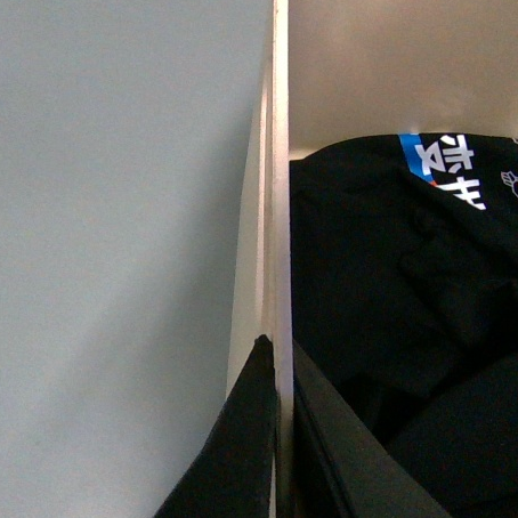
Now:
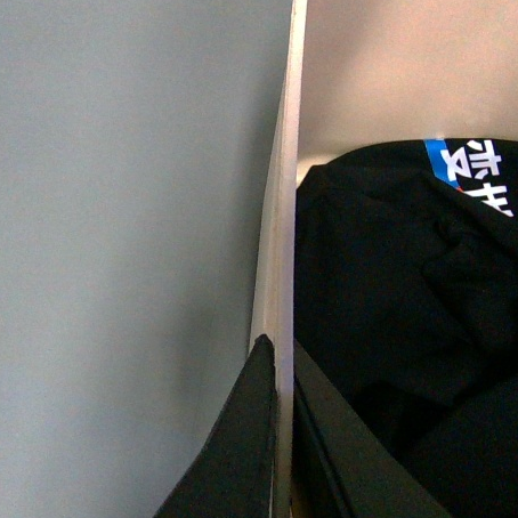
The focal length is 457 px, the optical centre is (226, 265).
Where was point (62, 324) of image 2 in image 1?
[104, 189]
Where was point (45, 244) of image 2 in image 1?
[88, 131]
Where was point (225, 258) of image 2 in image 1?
[232, 141]
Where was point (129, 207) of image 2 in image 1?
[155, 103]
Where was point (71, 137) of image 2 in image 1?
[107, 51]
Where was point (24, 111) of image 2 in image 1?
[68, 31]
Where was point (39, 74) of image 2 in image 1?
[79, 3]
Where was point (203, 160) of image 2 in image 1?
[213, 69]
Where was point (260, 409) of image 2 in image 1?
on the gripper
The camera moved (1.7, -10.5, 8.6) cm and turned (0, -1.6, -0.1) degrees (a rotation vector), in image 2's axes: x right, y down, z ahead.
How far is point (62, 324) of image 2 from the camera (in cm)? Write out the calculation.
Match in image 1: (104, 189)
Lens distortion: small
Corrected for the turn = (104, 189) rotated by (0, 1.6, 0.1) degrees = (118, 189)
Shift in y = 189 − 324 = -135 px
Pixels from centre = 189 − 265 = -76 px
Depth = (focal length × move down − pixels from centre × move ahead) ÷ shift = (457 × (-10.5) − (-76) × 8.6) ÷ (-135) = (-4798.5 − (-653.6)) ÷ (-135) = -4144.9 ÷ (-135) = 30.7 cm
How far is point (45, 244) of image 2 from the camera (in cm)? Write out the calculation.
Match in image 1: (88, 131)
Lens distortion: small
Corrected for the turn = (88, 131) rotated by (0, 1.6, 0.1) degrees = (102, 132)
Shift in y = 132 − 244 = -112 px
Pixels from centre = 132 − 265 = -133 px
Depth = (focal length × move down − pixels from centre × move ahead) ÷ shift = (457 × (-10.5) − (-133) × 8.6) ÷ (-112) = (-4798.5 − (-1143.8)) ÷ (-112) = -3654.7 ÷ (-112) = 32.6 cm
